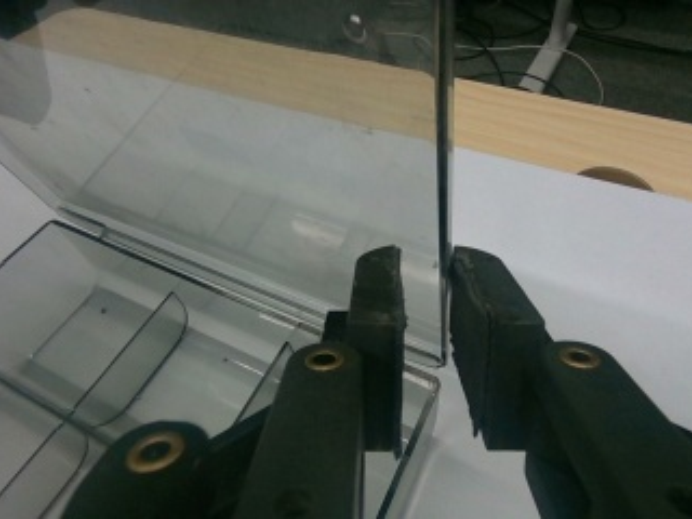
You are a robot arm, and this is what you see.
What's the additional depth of the surface at [139, 318] compared with the lid at [254, 163] in centimetres?
12.6
What's the additional depth of the surface at [690, 193] compared with the surface at [604, 275] in centimetres?
4.8
Estimate depth: the surface at [383, 236]. Measure in centimetres.
9.6
How much farther from the viewer is the surface at [550, 204] than the surface at [407, 238] in centimetres?
14.0
